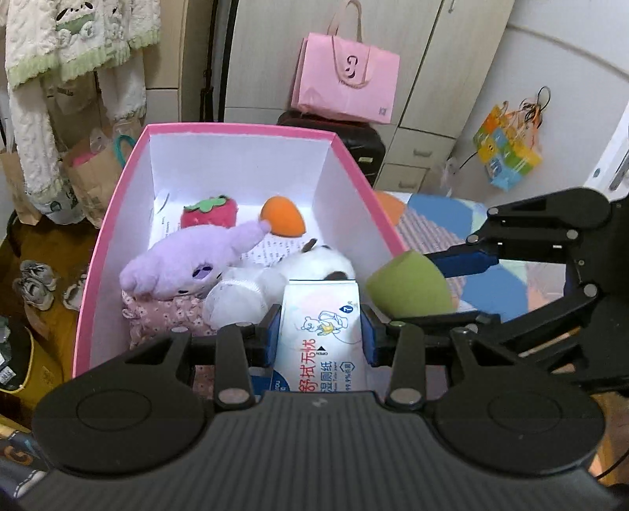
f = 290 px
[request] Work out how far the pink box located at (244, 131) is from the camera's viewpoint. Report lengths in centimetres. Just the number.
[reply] 27.5
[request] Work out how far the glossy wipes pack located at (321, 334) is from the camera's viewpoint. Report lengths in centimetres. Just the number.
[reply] 12.8
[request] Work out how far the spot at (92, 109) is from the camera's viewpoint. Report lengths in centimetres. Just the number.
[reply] 79.0
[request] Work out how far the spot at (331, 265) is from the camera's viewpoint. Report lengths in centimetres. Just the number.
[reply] 21.8
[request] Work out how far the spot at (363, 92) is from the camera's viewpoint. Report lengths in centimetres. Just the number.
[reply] 82.6
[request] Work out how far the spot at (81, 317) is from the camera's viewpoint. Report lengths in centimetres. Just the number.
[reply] 10.7
